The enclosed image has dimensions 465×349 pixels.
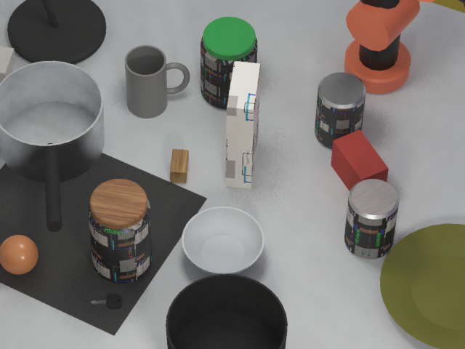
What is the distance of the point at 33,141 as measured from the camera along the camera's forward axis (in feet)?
9.003

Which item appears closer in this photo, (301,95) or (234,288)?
(234,288)

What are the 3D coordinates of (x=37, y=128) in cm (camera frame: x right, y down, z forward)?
(-30.8, -7.3, 276.0)

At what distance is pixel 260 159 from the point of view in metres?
2.735

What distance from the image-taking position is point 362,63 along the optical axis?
281.3 centimetres

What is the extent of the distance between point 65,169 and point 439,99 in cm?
61.6

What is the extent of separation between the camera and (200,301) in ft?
8.261

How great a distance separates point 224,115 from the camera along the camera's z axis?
2.788 metres

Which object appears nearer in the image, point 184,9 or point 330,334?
point 330,334

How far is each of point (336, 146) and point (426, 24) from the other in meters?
0.356

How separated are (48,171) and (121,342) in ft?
0.904

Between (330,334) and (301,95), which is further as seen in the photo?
(301,95)

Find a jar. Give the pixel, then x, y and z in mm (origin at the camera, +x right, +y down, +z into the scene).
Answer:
(222, 54), at (-15, -184, 2692)

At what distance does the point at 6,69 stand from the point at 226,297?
56.8 cm

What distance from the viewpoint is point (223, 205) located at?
2679mm

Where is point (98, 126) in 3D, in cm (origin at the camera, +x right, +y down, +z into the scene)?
(-20.5, -7.3, 267.1)

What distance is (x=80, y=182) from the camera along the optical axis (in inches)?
106.35

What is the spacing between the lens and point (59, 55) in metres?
2.838
